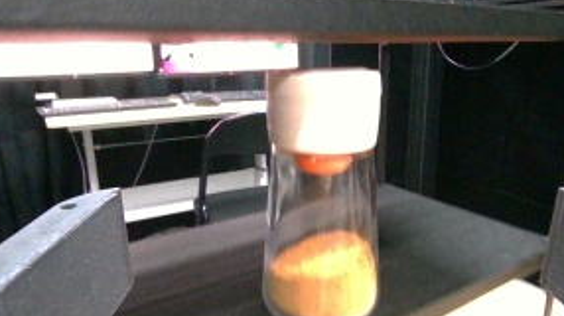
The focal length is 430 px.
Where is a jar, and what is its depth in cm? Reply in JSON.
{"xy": [322, 113], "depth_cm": 20.0}
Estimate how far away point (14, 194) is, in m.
1.69
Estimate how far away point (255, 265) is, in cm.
31.4
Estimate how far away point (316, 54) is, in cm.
202.4
